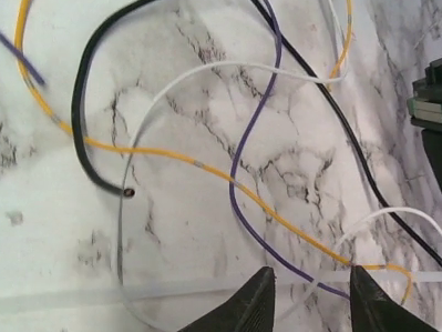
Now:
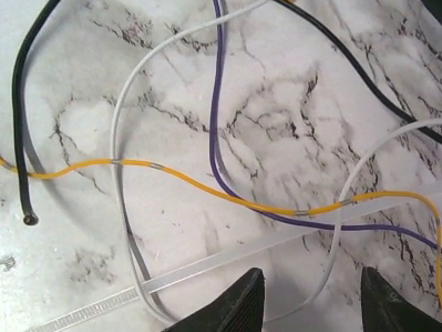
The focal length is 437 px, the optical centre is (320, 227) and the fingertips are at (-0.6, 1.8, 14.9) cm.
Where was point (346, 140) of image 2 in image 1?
[339, 218]
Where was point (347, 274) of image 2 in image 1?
[315, 330]
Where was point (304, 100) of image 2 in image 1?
[319, 174]
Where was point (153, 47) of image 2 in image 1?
[220, 75]
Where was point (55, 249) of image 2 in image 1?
[72, 221]
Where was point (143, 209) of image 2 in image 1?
[170, 213]
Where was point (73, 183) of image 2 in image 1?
[112, 163]
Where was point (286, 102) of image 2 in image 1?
[306, 170]
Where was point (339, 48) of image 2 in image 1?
[353, 144]
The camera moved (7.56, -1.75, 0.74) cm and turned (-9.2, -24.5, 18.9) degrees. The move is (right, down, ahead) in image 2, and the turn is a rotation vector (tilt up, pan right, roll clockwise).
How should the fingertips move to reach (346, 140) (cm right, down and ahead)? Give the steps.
Match in image 1: (339, 218)
Lens distortion: small
With the camera's turn undone = (339, 218) rotated by (9.2, 24.5, -18.9) degrees = (524, 101)
Parallax in x = 524 - 346 = 178 px
Pixels from centre = 524 - 320 = 204 px
Depth = (focal length · move right - pixels from centre · move ahead) / parallax = (437 · 7.56 - 204 · 0.74) / 178 = (3303.72 - 150.96) / 178 = 3152.76 / 178 = 17.7 cm
Right of the camera = (x - centre x) · depth / focal length = (346 - 320) · 17.7 / 437 = 1.1 cm
Down from the camera = (y - centre y) · depth / focal length = (140 - 227) · 17.7 / 437 = -3.5 cm
From the fingertips = (right, down, depth) - fingertips = (1.1, -3.5, 17.7) - (-0.6, 1.8, 14.9) = (1.7, -5.3, 2.8) cm
Would the fingertips close on that exact spot? no
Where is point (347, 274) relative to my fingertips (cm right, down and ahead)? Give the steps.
Match in image 1: (315, 330)
Lens distortion: small
With the camera's turn undone = (315, 330) rotated by (9.2, 24.5, -18.9) degrees = (534, 228)
Parallax in x = 534 - 347 = 187 px
Pixels from centre = 534 - 320 = 214 px
Depth = (focal length · move right - pixels from centre · move ahead) / parallax = (437 · 7.56 - 214 · 0.74) / 187 = (3303.72 - 158.36) / 187 = 3145.36 / 187 = 16.8 cm
Right of the camera = (x - centre x) · depth / focal length = (347 - 320) · 16.8 / 437 = 1.0 cm
Down from the camera = (y - centre y) · depth / focal length = (274 - 227) · 16.8 / 437 = 1.8 cm
From the fingertips = (right, down, depth) - fingertips = (1.0, 1.8, 16.8) - (-0.6, 1.8, 14.9) = (1.6, 0.0, 1.9) cm
Would the fingertips close on that exact spot? maybe
